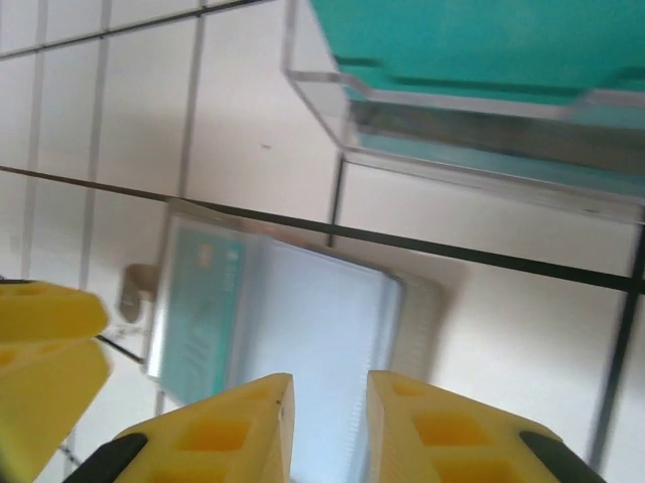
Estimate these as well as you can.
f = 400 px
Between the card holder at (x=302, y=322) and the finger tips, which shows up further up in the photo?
the card holder at (x=302, y=322)
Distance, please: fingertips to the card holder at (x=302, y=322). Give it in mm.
68 mm
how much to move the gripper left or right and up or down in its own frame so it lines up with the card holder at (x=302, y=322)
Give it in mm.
left 10 mm, then down 27 mm
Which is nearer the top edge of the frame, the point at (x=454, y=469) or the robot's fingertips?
the robot's fingertips
